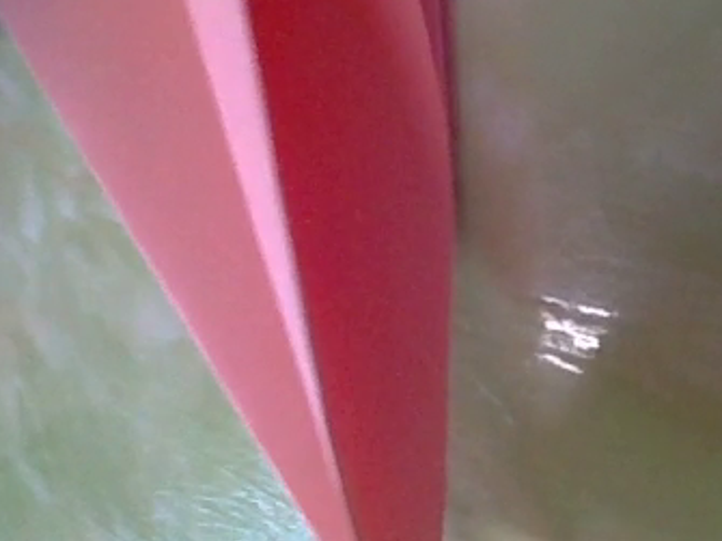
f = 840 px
the point at (139, 136) distance from viewpoint: 126 millimeters
sensor-to-point at (3, 233) distance: 174 millimeters
real distance the point at (550, 421) to the point at (95, 246): 91 millimeters
depth at the point at (44, 417): 191 millimeters
the point at (688, 281) camera depth: 75 millimeters
